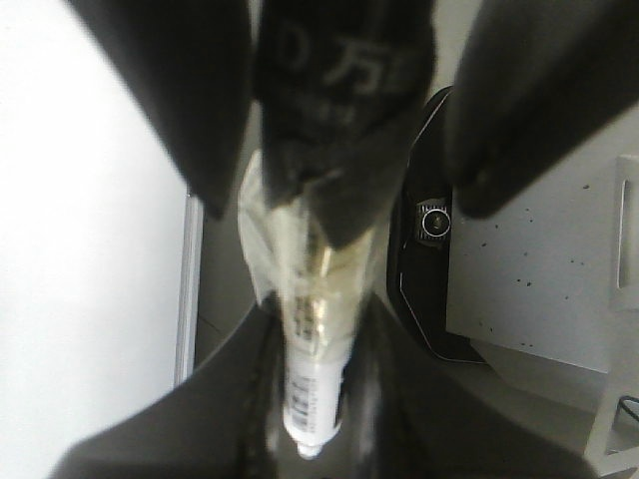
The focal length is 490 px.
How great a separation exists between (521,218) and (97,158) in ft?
1.701

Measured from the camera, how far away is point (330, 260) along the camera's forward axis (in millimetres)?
72

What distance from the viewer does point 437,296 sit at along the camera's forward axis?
2.928ft

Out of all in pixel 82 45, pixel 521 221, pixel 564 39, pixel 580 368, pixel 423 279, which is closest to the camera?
pixel 564 39

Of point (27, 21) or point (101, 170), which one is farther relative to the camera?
point (101, 170)

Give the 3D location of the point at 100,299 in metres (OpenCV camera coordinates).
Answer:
(-0.147, 0.055, 0.330)

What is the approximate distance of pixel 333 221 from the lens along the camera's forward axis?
6.6cm

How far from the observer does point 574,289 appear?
54.0 centimetres

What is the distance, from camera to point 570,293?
0.545 metres

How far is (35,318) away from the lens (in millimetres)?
295

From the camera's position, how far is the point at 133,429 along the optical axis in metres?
0.061

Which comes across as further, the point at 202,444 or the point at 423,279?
the point at 423,279

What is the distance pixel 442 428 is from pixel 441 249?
838 mm

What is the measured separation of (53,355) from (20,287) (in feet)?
0.161

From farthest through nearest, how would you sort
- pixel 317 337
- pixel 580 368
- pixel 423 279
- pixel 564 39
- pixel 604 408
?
pixel 423 279 → pixel 580 368 → pixel 604 408 → pixel 317 337 → pixel 564 39

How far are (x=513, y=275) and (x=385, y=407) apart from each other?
0.626 metres

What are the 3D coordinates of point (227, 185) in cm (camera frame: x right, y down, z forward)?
(-1.3, -0.4, 6.6)

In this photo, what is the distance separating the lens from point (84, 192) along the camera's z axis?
0.316 metres

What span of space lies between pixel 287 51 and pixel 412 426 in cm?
4.9

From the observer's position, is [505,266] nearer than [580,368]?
No

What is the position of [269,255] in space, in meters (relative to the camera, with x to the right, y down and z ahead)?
(-0.009, 0.007, 0.083)

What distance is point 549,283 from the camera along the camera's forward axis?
580 millimetres

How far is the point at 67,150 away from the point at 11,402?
15.2 cm
